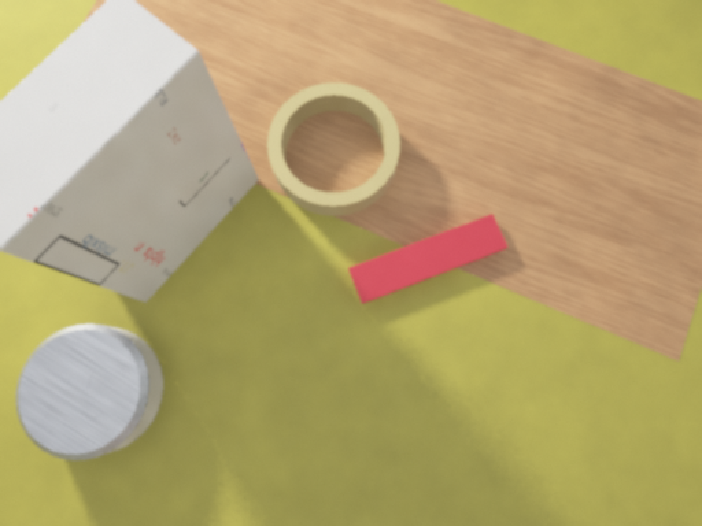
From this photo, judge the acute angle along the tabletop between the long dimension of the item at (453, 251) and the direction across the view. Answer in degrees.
21 degrees
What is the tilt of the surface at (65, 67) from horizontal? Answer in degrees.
0 degrees
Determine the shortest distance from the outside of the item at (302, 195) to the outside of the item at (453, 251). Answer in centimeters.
4 centimetres
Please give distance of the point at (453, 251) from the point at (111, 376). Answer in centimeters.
24 centimetres
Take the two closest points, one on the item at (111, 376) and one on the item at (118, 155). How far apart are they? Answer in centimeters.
2 centimetres
